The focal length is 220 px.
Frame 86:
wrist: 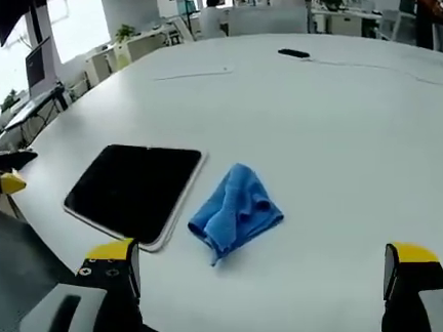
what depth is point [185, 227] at roughly 23 cm
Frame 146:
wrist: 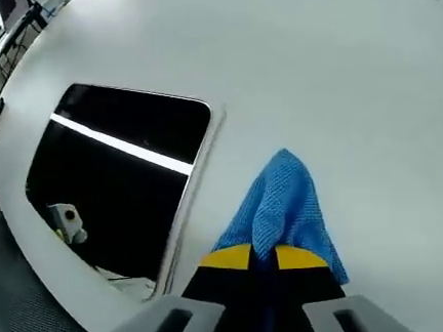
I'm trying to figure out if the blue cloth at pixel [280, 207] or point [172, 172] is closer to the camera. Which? the blue cloth at pixel [280, 207]
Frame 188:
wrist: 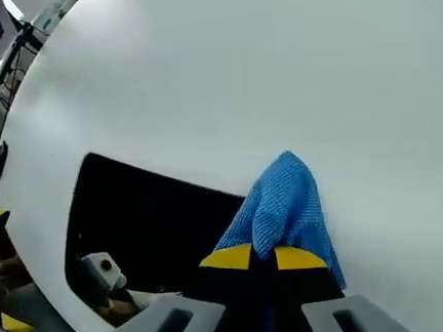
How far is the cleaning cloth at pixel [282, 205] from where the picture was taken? roughly 10 cm
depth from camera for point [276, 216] roughly 10 cm
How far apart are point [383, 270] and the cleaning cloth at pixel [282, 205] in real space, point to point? roughly 10 cm
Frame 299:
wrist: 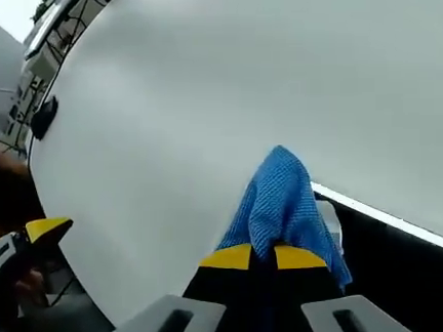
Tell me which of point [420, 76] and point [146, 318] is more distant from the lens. point [420, 76]
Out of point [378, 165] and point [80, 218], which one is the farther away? point [80, 218]
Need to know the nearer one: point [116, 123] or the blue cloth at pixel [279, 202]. the blue cloth at pixel [279, 202]
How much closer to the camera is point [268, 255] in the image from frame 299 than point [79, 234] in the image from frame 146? 6 cm
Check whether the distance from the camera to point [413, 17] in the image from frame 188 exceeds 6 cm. yes
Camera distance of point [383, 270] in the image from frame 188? roughly 11 cm
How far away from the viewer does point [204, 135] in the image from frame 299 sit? roughly 17 cm
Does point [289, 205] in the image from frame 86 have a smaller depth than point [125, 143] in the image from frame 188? no
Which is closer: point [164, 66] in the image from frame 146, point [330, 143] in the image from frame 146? point [330, 143] in the image from frame 146
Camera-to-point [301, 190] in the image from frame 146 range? roughly 11 cm
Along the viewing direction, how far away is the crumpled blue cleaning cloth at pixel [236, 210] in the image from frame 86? roughly 21 cm
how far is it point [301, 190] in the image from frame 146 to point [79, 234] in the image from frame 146 roughly 18 cm
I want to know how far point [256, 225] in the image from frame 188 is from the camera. roughly 10 cm
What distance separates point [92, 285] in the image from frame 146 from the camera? roughly 14 cm
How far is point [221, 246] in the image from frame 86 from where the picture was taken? roughly 18 cm
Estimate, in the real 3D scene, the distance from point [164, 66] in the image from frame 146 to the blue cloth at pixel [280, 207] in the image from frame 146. roughly 17 cm
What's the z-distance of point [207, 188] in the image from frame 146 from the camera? roughly 14 cm
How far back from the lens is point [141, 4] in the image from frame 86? roughly 388 cm
